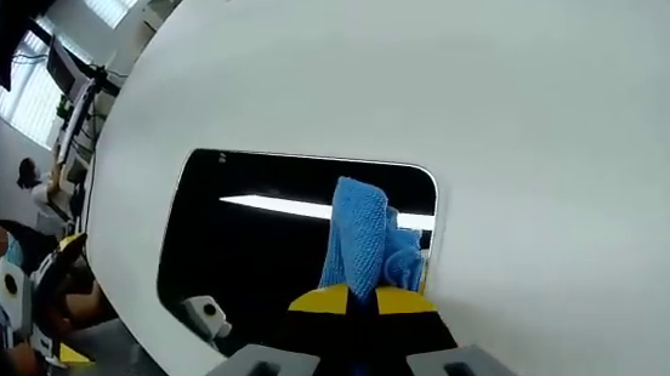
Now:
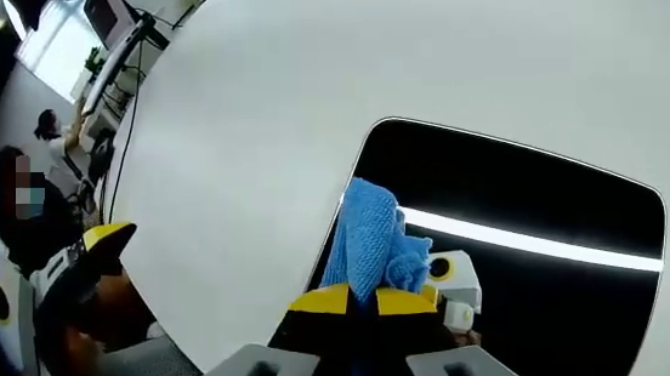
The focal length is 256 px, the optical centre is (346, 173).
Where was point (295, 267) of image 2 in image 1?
[157, 246]
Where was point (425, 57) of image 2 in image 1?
[226, 91]
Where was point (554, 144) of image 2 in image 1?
[290, 137]
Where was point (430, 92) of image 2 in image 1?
[220, 119]
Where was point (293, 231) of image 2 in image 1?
[157, 225]
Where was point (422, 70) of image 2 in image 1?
[222, 103]
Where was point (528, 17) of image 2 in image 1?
[323, 19]
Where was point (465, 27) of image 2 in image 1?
[262, 53]
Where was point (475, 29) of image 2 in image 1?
[268, 52]
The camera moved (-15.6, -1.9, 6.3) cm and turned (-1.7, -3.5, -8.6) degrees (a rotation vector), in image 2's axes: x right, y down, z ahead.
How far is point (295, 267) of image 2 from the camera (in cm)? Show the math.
Match in image 1: (157, 246)
Lens distortion: too large to triangulate
Depth by eye ≈ 15.1 cm
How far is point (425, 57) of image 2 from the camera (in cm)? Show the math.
Match in image 1: (226, 91)
Lens distortion: too large to triangulate
Depth by eye ≈ 17.7 cm
